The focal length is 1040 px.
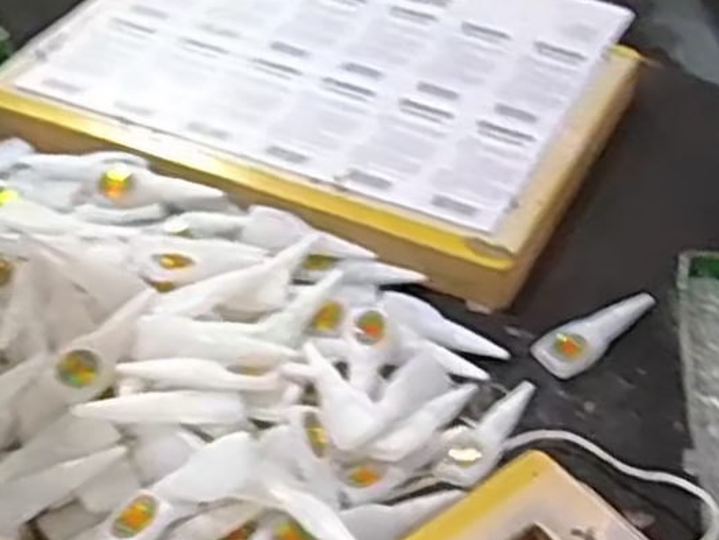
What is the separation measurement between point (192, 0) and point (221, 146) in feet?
0.608

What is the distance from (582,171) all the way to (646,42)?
6.157 feet

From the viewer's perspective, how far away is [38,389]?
558 millimetres

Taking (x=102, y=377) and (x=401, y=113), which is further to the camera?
(x=401, y=113)

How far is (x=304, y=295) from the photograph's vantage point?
0.652 meters

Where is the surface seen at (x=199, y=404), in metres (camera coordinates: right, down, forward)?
(-0.085, 0.072, 0.558)

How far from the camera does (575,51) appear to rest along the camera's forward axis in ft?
2.654

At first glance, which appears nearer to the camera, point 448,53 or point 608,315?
point 608,315

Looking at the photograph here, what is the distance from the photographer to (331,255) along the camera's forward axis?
26.99 inches

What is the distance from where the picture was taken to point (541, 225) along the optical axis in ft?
2.246

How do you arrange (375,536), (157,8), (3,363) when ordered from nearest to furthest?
(375,536) < (3,363) < (157,8)

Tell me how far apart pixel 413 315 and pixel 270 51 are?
279mm

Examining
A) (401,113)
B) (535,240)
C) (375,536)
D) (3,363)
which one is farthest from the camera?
(401,113)

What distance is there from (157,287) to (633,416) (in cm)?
29.3

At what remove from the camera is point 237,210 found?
0.707 meters

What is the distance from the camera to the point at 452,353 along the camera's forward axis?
0.623 meters

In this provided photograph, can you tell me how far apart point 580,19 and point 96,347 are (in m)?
0.488

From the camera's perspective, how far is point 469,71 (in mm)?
801

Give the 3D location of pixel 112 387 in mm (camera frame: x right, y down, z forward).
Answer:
(-133, 64, 565)

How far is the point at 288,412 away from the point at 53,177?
276 mm

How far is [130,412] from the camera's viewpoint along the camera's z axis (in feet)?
1.795

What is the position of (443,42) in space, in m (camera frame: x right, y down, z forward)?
(0.066, -0.173, 0.828)

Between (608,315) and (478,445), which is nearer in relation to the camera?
(478,445)
